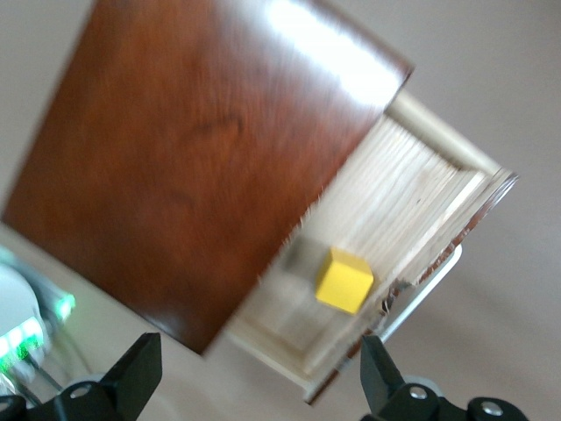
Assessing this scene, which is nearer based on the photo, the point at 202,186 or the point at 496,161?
the point at 202,186

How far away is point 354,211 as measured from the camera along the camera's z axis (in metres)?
0.394

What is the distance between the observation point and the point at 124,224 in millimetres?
331

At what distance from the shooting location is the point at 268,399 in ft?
1.996

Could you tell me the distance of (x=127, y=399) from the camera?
0.118 metres

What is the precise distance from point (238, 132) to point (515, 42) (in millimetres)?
402

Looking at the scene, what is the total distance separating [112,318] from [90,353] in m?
0.091

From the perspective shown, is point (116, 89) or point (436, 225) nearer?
point (116, 89)

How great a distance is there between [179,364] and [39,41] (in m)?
0.570

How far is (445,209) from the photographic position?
0.349 m

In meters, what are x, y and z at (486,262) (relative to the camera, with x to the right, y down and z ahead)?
(0.309, 0.073, 0.511)

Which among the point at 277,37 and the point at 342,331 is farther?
the point at 342,331

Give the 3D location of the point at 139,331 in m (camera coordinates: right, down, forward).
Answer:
(-0.255, 0.208, 0.602)

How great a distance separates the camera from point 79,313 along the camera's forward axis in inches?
23.91

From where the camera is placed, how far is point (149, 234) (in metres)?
0.330

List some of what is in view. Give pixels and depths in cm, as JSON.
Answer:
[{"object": "block", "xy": [343, 279], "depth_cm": 36.0}, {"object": "box", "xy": [192, 150], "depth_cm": 30.7}, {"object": "drawer", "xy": [394, 192], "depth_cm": 38.4}]

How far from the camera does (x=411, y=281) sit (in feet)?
1.129

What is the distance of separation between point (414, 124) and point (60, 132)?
343 mm
